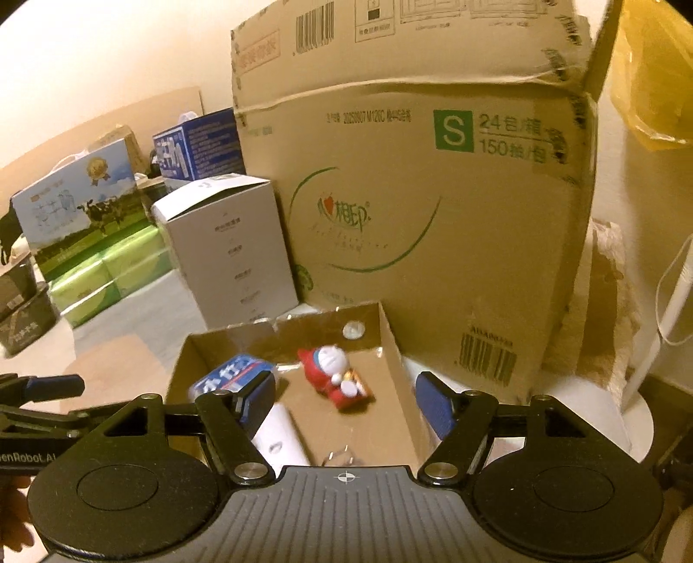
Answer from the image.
Q1. Estimate the depth separation of the spot at 283,307 relative to the spot at 312,166. [cm] Round it.
A1. around 14 centimetres

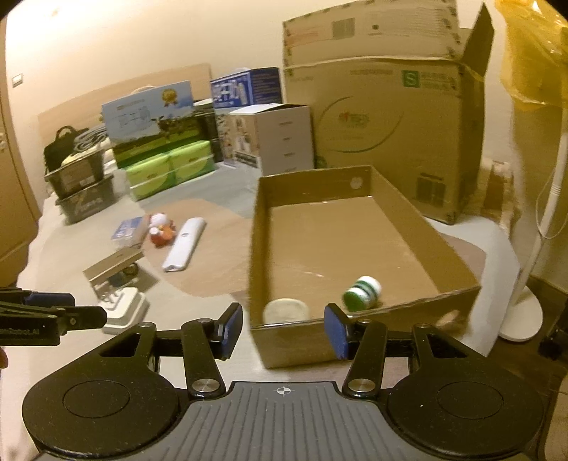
Q2. Estimate the depth separation of the spot at 284,199 relative to the spot at 387,320. [cm] Round it.
A2. around 29 centimetres

